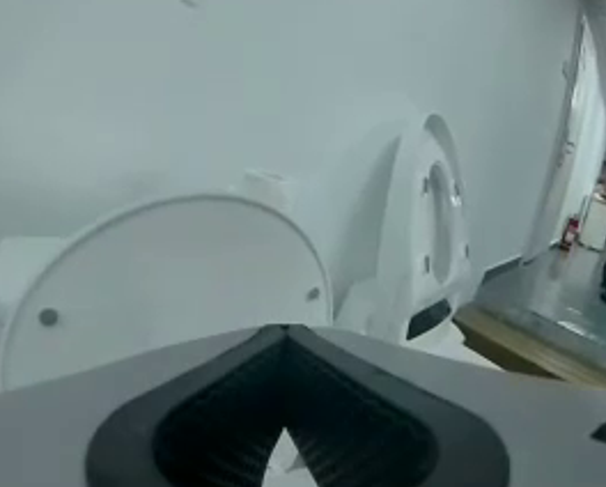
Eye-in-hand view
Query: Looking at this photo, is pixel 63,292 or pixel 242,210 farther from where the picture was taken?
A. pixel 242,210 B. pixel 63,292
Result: A. pixel 242,210
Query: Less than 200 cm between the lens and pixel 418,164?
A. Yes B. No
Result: A. Yes
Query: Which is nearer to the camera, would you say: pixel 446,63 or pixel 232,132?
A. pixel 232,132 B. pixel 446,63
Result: A. pixel 232,132
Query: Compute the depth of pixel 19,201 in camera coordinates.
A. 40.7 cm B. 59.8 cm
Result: A. 40.7 cm
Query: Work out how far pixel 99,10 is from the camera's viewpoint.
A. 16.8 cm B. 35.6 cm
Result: B. 35.6 cm
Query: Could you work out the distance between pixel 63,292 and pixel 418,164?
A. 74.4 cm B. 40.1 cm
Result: A. 74.4 cm
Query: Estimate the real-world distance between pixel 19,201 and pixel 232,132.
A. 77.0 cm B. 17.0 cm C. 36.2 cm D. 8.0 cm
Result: C. 36.2 cm
